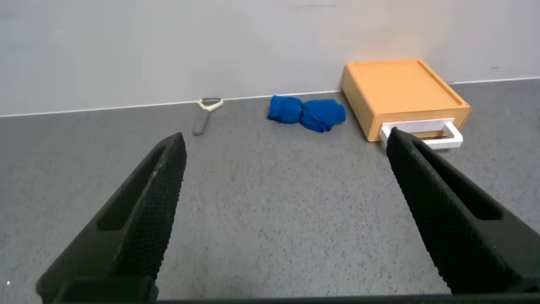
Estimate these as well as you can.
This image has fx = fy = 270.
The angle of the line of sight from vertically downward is 45 degrees.
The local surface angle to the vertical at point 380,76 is 89 degrees.
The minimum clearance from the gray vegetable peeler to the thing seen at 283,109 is 0.131 m.
